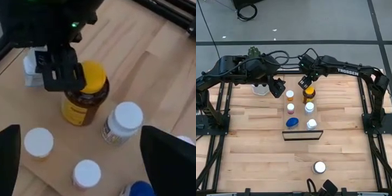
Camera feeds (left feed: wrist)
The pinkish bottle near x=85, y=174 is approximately 1.6 inches in width.
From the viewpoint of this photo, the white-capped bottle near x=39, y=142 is 15.1 inches away.
